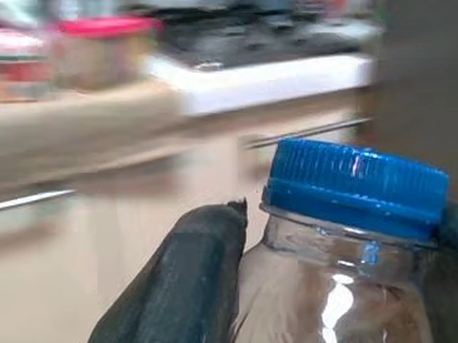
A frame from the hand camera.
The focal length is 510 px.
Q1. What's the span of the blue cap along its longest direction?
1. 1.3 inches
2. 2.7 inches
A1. 1.

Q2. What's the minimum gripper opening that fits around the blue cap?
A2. 0.5 inches

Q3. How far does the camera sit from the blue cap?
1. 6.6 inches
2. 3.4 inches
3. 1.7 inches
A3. 2.

